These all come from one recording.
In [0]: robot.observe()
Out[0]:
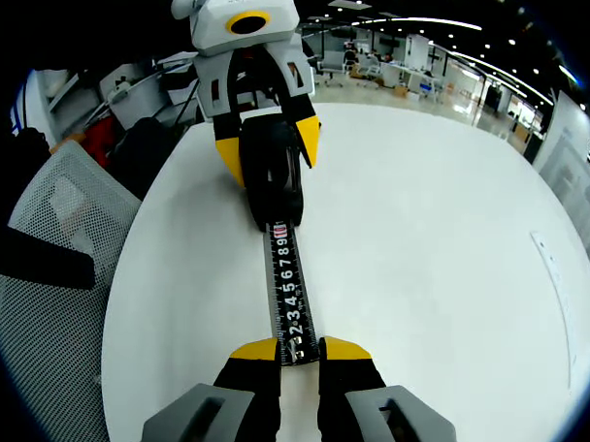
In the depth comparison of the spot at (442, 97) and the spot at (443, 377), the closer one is the spot at (443, 377).
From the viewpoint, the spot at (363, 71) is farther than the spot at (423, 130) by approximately 294.5cm.
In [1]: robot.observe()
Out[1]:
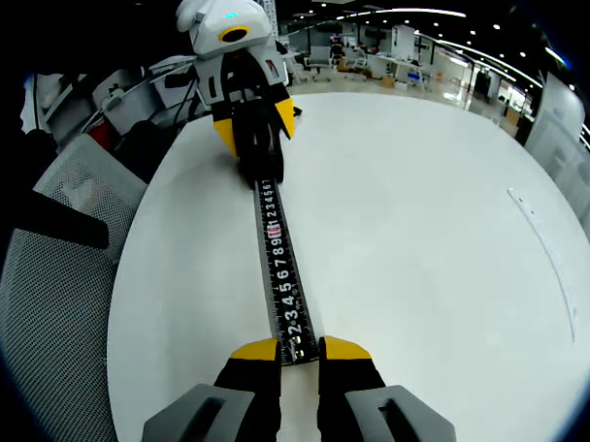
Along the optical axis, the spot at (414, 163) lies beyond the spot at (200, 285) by 7.6cm.
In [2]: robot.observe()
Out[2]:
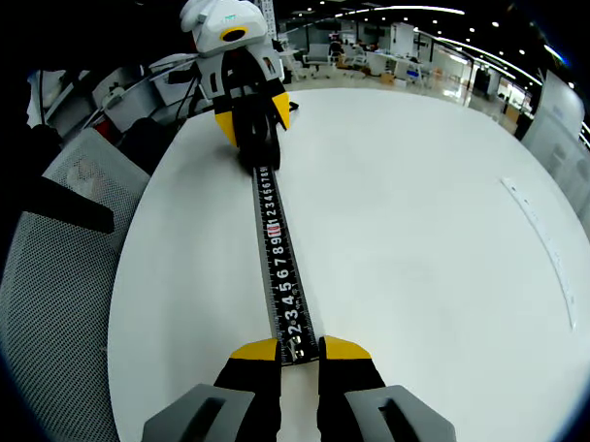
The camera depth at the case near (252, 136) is 21.8cm.
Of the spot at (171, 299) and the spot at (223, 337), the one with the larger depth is the spot at (171, 299).
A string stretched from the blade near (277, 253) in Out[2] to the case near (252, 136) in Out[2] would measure 14.1cm.
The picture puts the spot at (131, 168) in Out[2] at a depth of 26.7cm.
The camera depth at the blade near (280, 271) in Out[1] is 14.4cm.
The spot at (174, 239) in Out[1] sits 19.3cm from the camera.
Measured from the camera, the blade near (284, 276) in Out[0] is 14.3cm away.
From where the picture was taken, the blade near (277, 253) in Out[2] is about 15.5cm away.
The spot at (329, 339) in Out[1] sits 9.2cm from the camera.
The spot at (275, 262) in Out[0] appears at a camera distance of 15.2cm.
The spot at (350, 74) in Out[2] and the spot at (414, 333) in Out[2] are 440.5cm apart.
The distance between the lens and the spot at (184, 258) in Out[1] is 17.6cm.
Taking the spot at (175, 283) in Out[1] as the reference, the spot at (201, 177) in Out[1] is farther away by 10.3cm.
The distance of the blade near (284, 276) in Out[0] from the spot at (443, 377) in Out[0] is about 14.8cm.
